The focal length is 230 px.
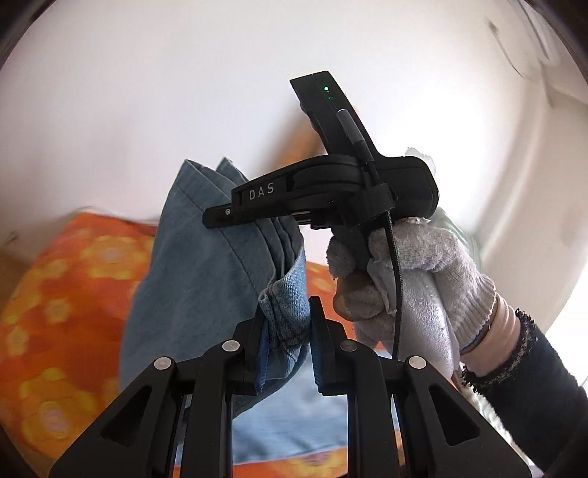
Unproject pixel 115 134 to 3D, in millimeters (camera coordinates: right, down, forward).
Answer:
(-461, -291, 408)

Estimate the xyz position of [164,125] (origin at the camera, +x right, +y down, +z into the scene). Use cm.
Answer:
(-31.8, -30.1, 45.0)

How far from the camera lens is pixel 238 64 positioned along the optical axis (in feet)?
1.36

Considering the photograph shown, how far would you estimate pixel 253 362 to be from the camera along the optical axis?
6.8cm

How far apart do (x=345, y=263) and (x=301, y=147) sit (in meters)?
0.50

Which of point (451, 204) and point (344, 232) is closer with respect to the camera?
point (344, 232)

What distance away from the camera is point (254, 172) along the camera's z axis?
1.969 ft

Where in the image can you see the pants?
(206, 279)

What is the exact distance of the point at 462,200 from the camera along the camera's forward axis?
2.972 ft

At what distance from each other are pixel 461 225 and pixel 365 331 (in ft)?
4.18

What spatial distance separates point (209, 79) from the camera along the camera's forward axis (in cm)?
41.9

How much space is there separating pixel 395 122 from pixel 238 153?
0.52m

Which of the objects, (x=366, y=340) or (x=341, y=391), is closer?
(x=341, y=391)

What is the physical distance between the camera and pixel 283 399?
32.8 centimetres

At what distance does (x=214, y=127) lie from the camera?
497 millimetres

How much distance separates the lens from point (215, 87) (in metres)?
0.44

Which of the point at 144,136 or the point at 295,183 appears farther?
the point at 144,136

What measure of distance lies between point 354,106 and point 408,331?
644mm
